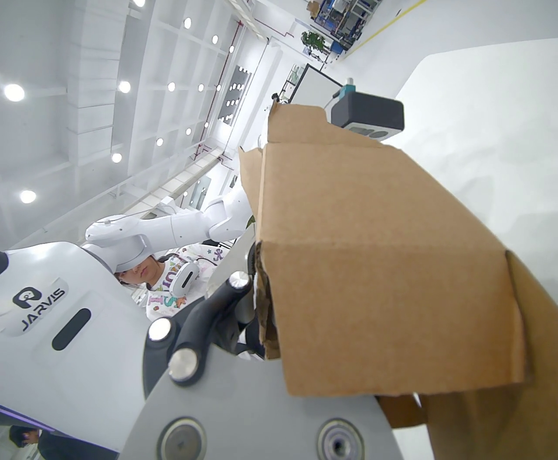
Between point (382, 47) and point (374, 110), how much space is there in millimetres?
3029

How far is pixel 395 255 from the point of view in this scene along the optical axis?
0.195 feet

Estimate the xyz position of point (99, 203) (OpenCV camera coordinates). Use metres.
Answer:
(-3.910, -0.318, 4.482)

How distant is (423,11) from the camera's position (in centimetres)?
167.6

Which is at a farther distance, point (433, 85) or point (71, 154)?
point (71, 154)

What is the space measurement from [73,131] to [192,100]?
9.514ft

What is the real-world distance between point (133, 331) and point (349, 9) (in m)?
4.898

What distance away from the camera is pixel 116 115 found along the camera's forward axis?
14.051 feet

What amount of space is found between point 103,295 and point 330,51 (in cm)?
515.2

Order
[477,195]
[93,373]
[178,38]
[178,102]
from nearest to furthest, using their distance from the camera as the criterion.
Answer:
[477,195], [93,373], [178,38], [178,102]

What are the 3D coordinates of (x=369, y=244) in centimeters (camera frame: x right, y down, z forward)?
(2.8, 0.8, 6.1)

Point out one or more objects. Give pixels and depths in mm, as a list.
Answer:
- carton (370, 283): 56 mm

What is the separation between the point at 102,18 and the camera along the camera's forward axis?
2905 mm

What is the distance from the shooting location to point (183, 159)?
6.229 m

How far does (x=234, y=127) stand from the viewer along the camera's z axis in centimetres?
576.0

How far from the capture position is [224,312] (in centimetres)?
7.4

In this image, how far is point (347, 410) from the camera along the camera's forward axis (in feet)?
0.149

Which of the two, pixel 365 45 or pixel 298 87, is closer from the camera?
pixel 298 87
